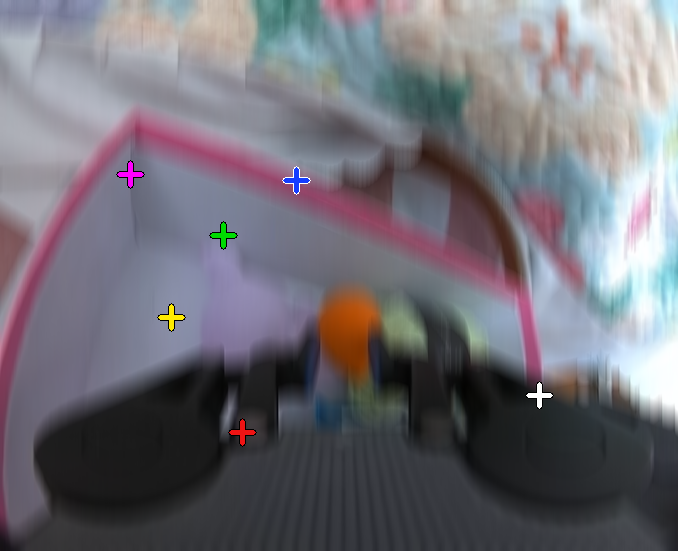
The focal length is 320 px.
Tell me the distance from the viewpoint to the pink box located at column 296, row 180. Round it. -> The pink box located at column 296, row 180 sits about 0.14 metres away.
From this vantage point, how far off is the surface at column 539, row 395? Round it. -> About 0.06 metres from the camera.
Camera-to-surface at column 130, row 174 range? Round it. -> Maybe 0.14 metres.
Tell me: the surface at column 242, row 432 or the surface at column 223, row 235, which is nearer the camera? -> Pretty sure it's the surface at column 242, row 432.
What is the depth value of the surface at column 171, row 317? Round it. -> The camera is 0.18 metres from the surface at column 171, row 317.
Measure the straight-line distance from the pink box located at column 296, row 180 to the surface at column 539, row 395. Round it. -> I'd say 0.13 metres.
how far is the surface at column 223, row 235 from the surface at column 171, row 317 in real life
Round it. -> That's roughly 0.06 metres.
